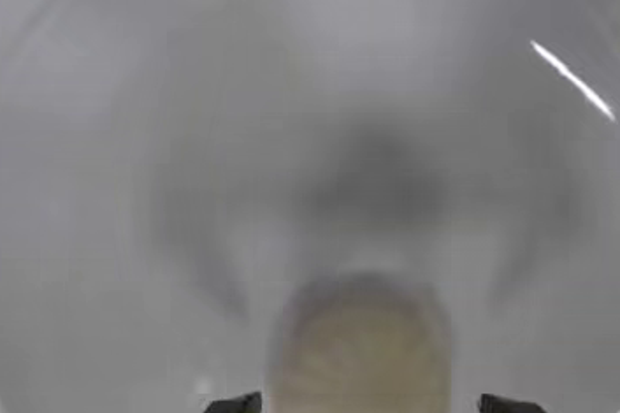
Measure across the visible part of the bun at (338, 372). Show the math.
Actual span ≈ 8.5 cm
Opposite edges: (273, 372), (450, 372)
Span in pixels = 450 - 273 = 177 px
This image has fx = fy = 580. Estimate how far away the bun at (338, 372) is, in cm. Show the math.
Distance = focal length · actual span / span in pixels = 580 · 8.5 / 177 = 27.9 cm
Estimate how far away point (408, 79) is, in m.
0.270
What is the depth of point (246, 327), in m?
0.267
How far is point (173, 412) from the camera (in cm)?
26.4
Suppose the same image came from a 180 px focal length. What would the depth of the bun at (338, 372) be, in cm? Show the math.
Distance = focal length · actual span / span in pixels = 180 · 8.5 / 177 = 8.6 cm
